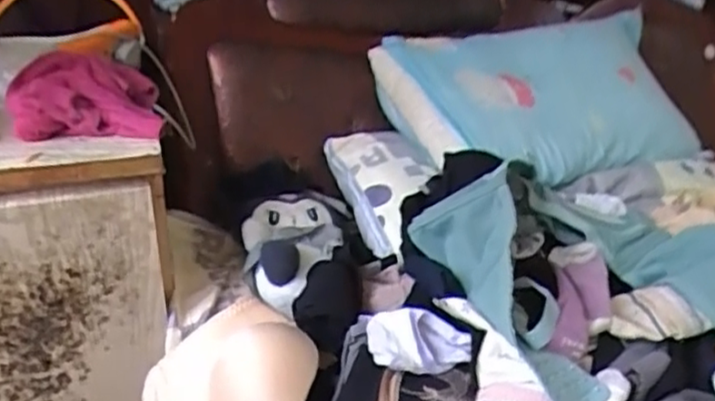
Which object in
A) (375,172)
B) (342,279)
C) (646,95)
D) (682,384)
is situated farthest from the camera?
(646,95)

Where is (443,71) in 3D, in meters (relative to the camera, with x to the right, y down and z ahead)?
(0.127, -0.191, 0.972)

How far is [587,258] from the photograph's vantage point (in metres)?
0.702

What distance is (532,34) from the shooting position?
1070 mm

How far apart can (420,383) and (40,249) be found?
39.9cm

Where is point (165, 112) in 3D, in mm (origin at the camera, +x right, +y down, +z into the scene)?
(-225, -103, 774)

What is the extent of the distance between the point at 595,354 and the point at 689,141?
555 mm

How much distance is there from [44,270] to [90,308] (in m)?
0.066

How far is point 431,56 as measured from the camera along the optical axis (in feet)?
3.265

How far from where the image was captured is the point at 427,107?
2.979 feet

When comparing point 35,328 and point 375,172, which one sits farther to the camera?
point 375,172

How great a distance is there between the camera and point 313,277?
2.422ft

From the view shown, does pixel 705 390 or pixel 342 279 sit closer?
pixel 705 390

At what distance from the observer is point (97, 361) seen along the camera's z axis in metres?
0.753

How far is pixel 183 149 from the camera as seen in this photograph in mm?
816

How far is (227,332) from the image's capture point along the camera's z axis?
2.149 ft

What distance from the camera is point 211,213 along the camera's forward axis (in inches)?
35.76

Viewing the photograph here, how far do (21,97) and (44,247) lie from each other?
0.556ft

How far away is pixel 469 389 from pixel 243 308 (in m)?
0.241

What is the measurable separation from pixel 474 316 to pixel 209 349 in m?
0.261

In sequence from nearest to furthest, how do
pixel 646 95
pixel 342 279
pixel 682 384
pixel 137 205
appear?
pixel 682 384 < pixel 137 205 < pixel 342 279 < pixel 646 95

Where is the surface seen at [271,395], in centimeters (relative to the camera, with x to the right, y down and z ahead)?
(-8.0, 18.1, 61.4)

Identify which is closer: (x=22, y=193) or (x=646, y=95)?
(x=22, y=193)
